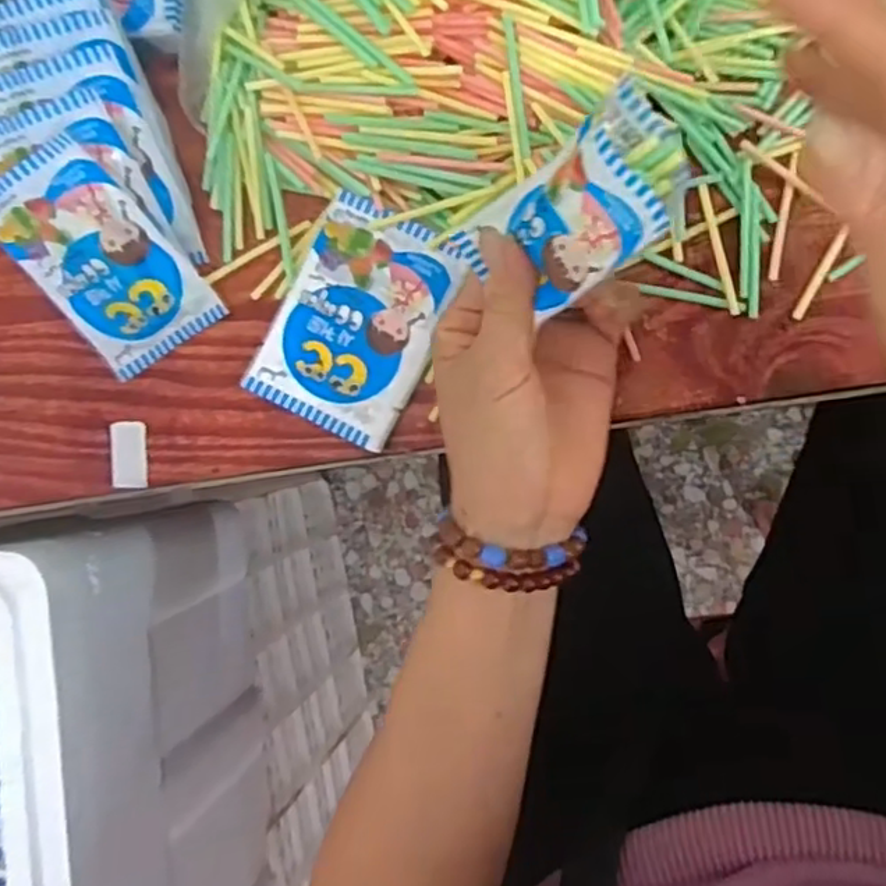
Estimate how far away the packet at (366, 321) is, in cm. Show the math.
Edge pixels: (410, 222), (313, 424)
True size ≈ 10.5 cm
Size in pixels = √((410 - 313)² + (424 - 222)²) = 224 px
Focal length ≈ 810 px
Depth = focal length · true size / size in pixels = 810 · 10.5 / 224 = 38.0 cm
